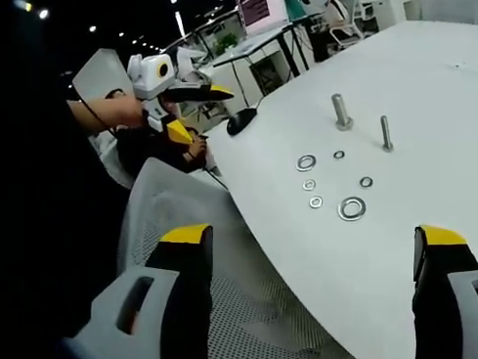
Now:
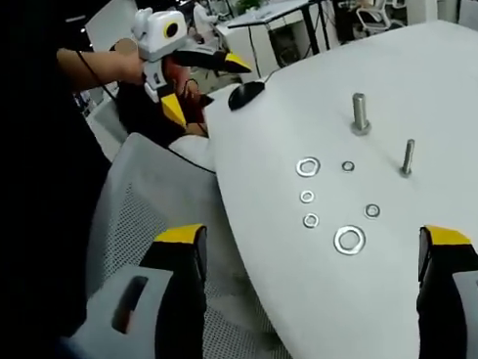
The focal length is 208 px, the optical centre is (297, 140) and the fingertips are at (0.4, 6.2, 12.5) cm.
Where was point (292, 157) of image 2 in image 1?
[291, 159]
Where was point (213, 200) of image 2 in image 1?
[231, 215]
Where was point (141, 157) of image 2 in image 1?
[156, 181]
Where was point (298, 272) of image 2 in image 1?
[313, 245]
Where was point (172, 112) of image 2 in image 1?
[179, 134]
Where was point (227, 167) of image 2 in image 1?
[237, 182]
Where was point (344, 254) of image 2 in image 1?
[348, 221]
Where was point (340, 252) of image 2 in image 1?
[344, 220]
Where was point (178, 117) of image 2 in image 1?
[185, 137]
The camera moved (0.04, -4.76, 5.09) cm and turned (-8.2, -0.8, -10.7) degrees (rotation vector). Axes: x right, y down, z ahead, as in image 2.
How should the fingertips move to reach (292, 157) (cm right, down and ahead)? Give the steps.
Match in image 1: (291, 159)
Lens distortion: small
Without the rotation = (291, 159) rotated by (8.2, 0.8, 10.7) degrees = (293, 128)
Disparity in y = 128 - 157 = -29 px
Pixels from centre = 128 - 140 = -12 px
Depth = (focal length × move down - pixels from centre × move ahead) / disparity = (208 × (-4.76) - (-12) × 5.09) / (-29) = (-990.08 - (-61.08)) / (-29) = -929 / (-29) = 32.0 cm
Right of the camera = (x - centre x) × depth / focal length = (292 - 297) × 32.0 / 208 = -0.8 cm
Down from the camera = (y - centre y) × depth / focal length = (157 - 140) × 32.0 / 208 = 2.6 cm
Offset = (right, down, depth) - fingertips = (-0.8, 2.6, 32.0) - (0.4, 6.2, 12.5) = (-1.2, -3.6, 19.5) cm
Would the fingertips close on that exact spot? no
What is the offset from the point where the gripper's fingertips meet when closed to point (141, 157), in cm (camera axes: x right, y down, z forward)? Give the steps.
Match in image 1: (156, 181)
Lens distortion: too large to triangulate
Estimated depth ≈ 22.6 cm
Right of the camera ≈ -21.5 cm
Down from the camera ≈ 2.4 cm
Offset = (right, down, depth) - fingertips = (-21.5, 2.4, 22.6) - (0.4, 6.2, 12.5) = (-21.9, -3.8, 10.1) cm
Would the fingertips close on that exact spot? no
